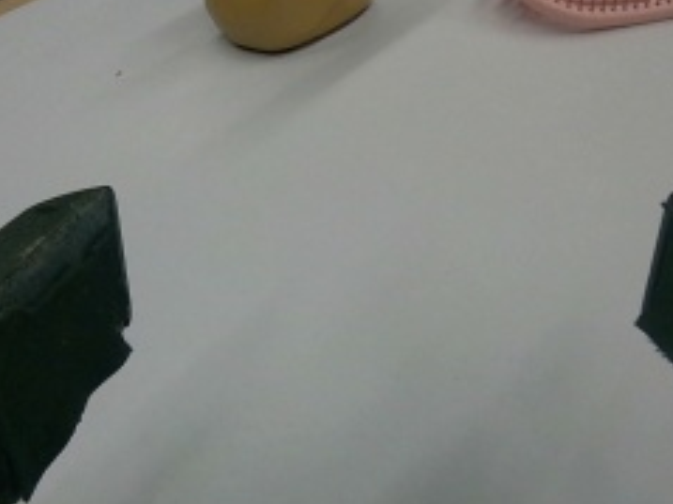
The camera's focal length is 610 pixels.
- What distance separates the spot at pixel [567, 370] from the camera (mm)?
- 148 mm
- Tell me the distance between the camera and the spot at pixel [35, 353]. [mm]
- 74 mm
- Estimate the distance from the camera to the spot at pixel [553, 71]. [mm]
- 244 mm
- Could you work out the distance between the spot at pixel [150, 333] and the spot at pixel [567, 370] (mm)?
- 113 mm
